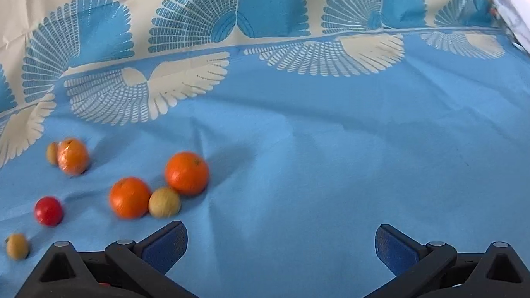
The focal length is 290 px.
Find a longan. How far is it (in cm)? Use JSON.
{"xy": [163, 202], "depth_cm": 21.1}
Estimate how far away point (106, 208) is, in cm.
22.2
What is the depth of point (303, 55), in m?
0.415
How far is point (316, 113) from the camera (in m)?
0.298
